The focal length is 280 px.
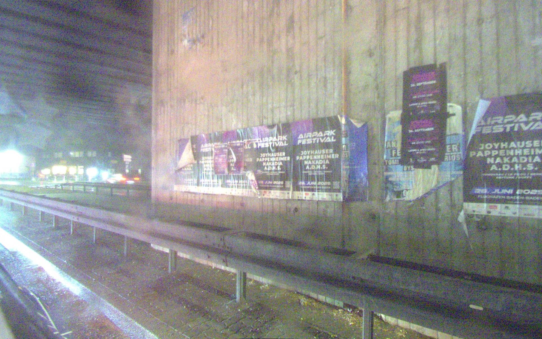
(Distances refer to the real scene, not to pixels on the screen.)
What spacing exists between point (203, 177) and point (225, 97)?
3.79 ft

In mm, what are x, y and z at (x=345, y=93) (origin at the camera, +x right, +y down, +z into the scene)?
(773, -711, 2767)

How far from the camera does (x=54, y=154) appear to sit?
59632mm

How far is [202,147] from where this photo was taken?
13.6 ft

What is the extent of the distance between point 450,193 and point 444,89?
802 mm

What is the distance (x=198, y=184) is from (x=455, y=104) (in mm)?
3262

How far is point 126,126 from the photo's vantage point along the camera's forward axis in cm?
2096

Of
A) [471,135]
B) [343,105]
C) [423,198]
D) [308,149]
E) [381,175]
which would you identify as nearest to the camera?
[471,135]

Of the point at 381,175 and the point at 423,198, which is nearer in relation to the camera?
the point at 423,198

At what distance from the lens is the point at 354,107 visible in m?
2.73

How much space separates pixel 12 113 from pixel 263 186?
20.4 meters

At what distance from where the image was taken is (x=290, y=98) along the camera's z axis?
3.16m

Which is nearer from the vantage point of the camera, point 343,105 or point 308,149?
point 343,105

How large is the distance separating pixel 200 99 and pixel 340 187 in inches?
98.8

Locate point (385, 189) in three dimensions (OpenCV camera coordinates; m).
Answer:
(1.07, 0.19, 2.55)

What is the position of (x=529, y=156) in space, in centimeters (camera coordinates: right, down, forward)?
(179, -8, 192)

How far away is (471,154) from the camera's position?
6.93 ft

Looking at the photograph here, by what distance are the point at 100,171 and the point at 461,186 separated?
6430cm

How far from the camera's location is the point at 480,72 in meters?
2.08

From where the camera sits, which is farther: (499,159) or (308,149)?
(308,149)

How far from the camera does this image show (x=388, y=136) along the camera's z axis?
8.23 ft

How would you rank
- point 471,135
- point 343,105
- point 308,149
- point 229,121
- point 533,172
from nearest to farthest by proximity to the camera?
1. point 533,172
2. point 471,135
3. point 343,105
4. point 308,149
5. point 229,121

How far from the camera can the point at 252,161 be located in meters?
3.48
